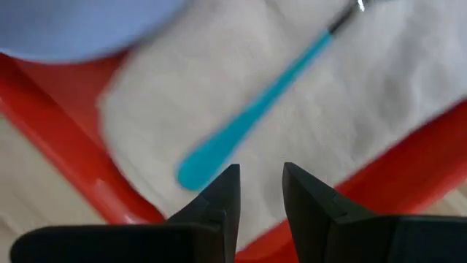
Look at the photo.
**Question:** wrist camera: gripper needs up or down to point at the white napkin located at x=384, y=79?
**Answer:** up

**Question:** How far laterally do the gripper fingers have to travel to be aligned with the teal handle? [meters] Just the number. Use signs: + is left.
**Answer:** 0.032

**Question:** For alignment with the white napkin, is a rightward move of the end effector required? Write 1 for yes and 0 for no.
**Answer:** 1

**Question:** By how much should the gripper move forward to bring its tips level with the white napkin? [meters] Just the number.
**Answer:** 0.019

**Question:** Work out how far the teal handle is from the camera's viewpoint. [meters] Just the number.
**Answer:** 0.138

